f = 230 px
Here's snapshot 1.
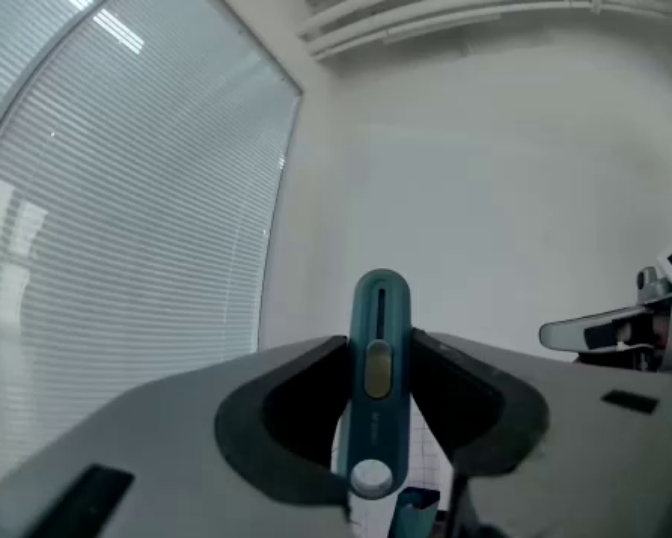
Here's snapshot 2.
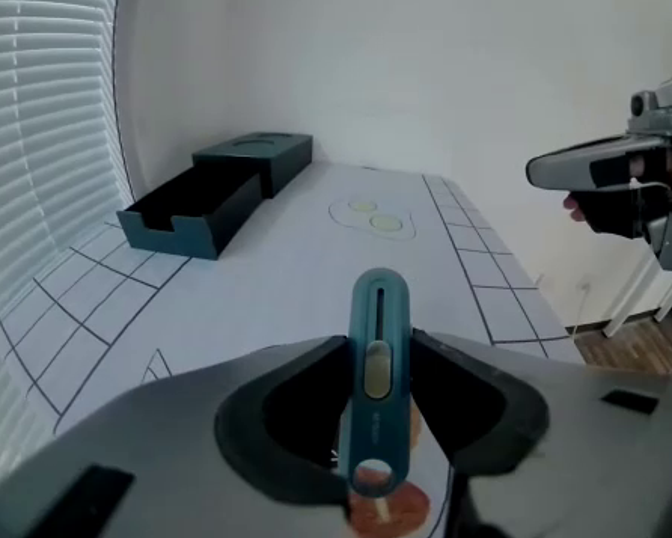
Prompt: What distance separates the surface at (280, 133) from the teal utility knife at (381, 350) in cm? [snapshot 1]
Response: 125.2

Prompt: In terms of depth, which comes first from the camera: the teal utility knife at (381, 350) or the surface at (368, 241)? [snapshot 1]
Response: teal utility knife at (381, 350)

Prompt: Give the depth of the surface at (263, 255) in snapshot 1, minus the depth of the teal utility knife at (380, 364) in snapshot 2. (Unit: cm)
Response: 94.7

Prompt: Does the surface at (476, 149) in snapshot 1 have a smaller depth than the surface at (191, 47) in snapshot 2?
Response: No.

